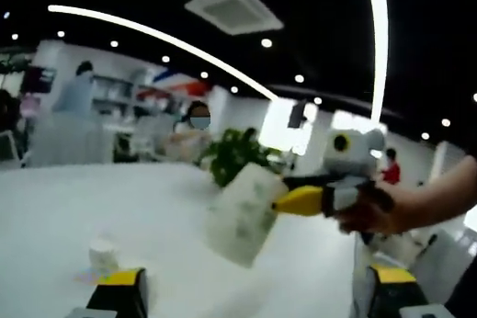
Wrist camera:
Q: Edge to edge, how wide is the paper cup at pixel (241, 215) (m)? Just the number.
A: 0.056
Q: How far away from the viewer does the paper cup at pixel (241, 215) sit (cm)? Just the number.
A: 16.4
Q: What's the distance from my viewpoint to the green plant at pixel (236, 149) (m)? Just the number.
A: 0.739
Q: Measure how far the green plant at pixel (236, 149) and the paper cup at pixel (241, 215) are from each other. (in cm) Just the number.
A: 60.1
